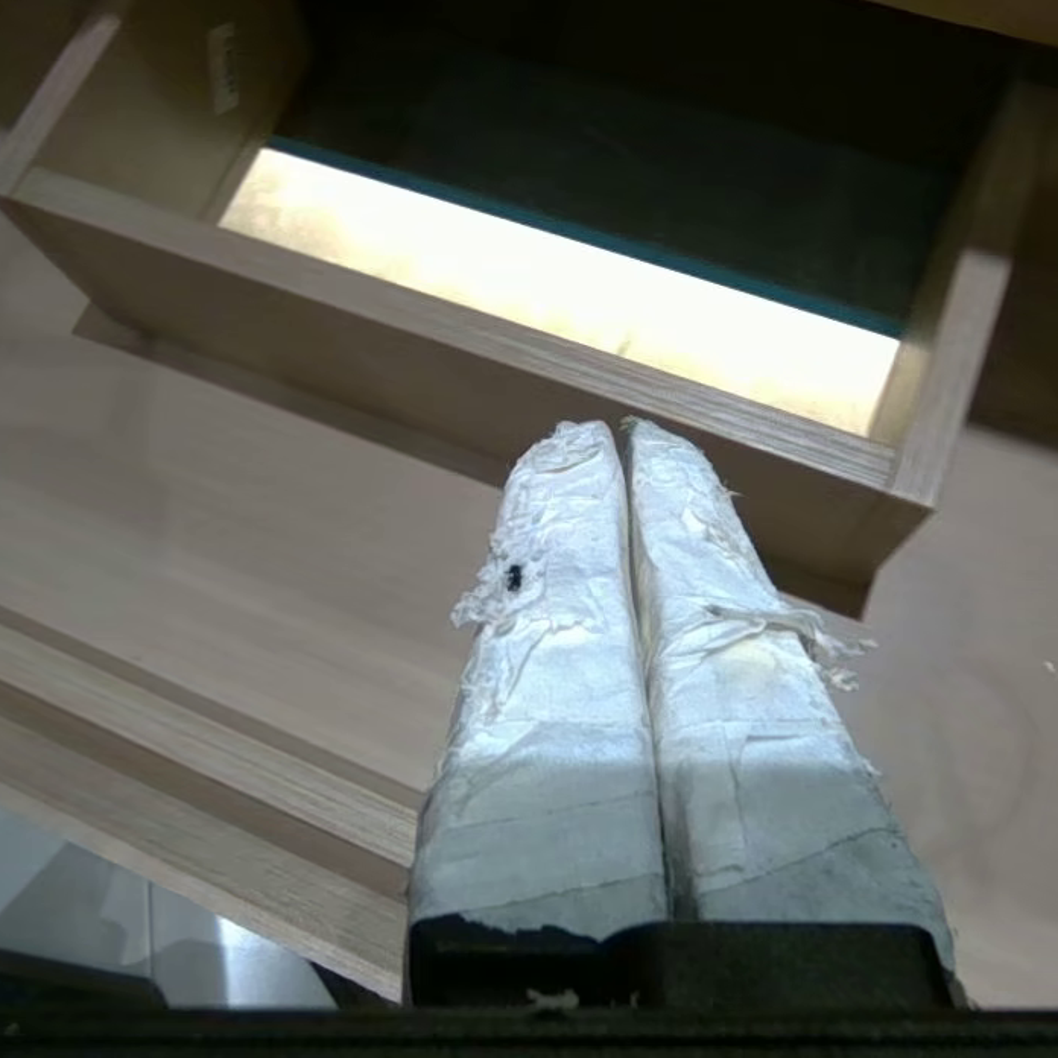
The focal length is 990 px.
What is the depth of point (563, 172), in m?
0.578
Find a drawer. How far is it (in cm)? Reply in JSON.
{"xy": [695, 250], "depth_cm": 55.3}
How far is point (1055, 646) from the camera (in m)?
0.441
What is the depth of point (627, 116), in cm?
58.9
